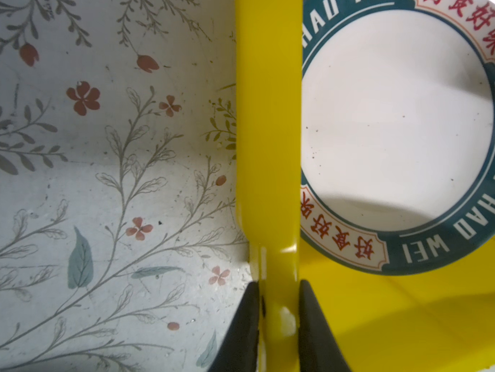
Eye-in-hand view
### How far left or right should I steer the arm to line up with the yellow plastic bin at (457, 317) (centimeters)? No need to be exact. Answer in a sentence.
The lateral shift required before the jaws line up with the yellow plastic bin at (457, 317) is 10 cm right.

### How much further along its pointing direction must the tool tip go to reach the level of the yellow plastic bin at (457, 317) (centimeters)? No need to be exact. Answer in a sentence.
The forward distance from the fingertips along the gripper's pointing direction to the yellow plastic bin at (457, 317) is 2 cm.

